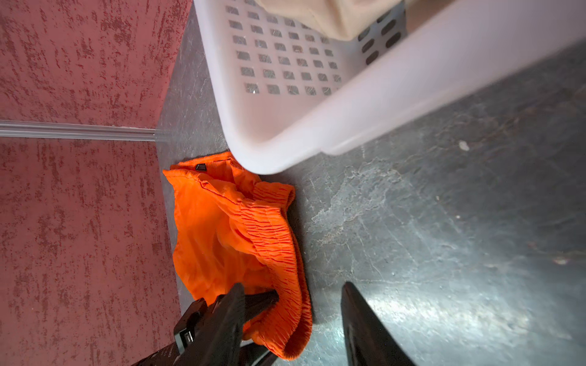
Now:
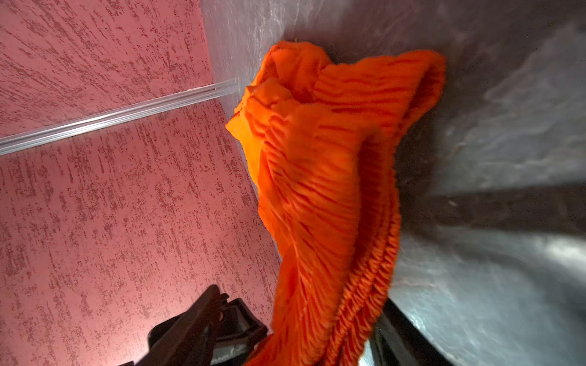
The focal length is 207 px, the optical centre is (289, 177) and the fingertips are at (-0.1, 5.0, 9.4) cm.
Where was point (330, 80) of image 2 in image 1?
[259, 190]
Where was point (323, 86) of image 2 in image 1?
[257, 192]
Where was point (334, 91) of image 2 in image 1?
[262, 196]
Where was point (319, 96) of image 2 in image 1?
[256, 196]
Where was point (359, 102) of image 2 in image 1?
[271, 202]
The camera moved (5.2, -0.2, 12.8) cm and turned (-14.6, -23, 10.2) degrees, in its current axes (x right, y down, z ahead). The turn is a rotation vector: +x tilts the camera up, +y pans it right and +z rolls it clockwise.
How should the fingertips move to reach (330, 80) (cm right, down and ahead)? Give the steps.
Match in image 1: (259, 190)
Lens distortion: small, but non-square pixels can throw off triangulation
Estimated depth: about 9.4 cm
Right of the camera: about 1.9 cm
Down from the camera: about -4.2 cm
From the fingertips = (right, down, depth) - fingertips = (1.9, -4.2, 9.4) - (-0.1, 5.0, 9.4) = (2.0, -9.2, 0.0) cm
If I closed now, would that point be between the fingertips? no
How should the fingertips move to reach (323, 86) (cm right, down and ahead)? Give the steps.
Match in image 1: (257, 192)
Lens distortion: small, but non-square pixels can throw off triangulation
Estimated depth: about 9.7 cm
Right of the camera: about 1.6 cm
Down from the camera: about -4.0 cm
From the fingertips = (right, down, depth) - fingertips = (1.6, -4.0, 9.7) - (-0.1, 5.0, 9.4) = (1.7, -9.0, 0.3) cm
If I closed now, would that point be between the fingertips? no
